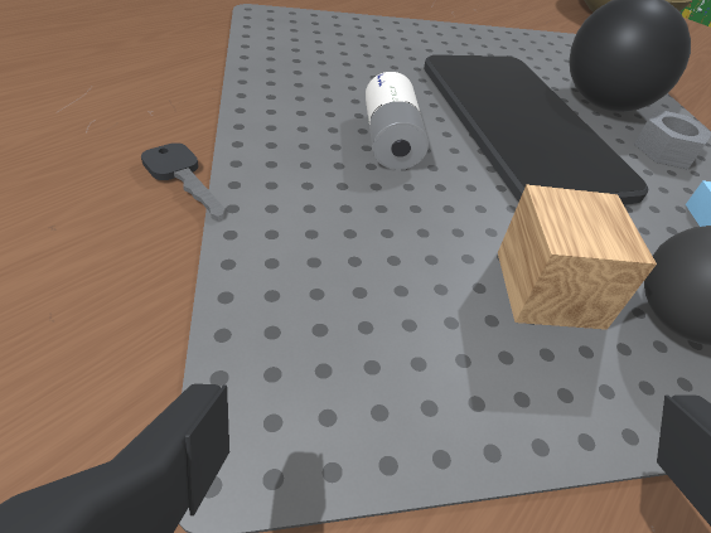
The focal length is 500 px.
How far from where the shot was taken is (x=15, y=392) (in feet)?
0.482

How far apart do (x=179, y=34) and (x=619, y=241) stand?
0.285 metres

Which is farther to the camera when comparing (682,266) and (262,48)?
(262,48)

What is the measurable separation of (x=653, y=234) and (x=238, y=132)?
203mm

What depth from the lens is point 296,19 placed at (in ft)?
1.136

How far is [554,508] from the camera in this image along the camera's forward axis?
0.450ft

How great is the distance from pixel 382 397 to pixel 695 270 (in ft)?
0.364

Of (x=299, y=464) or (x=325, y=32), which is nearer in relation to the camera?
(x=299, y=464)

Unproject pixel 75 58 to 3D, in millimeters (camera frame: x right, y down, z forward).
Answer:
(-153, -114, 277)

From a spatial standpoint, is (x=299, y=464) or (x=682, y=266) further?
(x=682, y=266)

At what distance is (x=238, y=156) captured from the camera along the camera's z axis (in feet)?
0.750

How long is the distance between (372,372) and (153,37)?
0.261 meters

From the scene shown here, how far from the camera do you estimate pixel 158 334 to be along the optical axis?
6.44 inches

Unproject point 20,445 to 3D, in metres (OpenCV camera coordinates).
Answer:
(-0.086, 0.046, 0.137)

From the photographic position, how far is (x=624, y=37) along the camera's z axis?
25.7 centimetres

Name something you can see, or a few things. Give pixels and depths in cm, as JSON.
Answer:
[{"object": "block", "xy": [571, 258], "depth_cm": 15.3}, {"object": "phone", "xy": [530, 129], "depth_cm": 26.0}, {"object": "nut", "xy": [672, 143], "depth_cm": 25.6}, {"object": "battery", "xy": [395, 121], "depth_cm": 21.7}, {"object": "key", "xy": [182, 169], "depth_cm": 21.3}]

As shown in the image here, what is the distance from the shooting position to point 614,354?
0.566 feet

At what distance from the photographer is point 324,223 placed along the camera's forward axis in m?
0.204
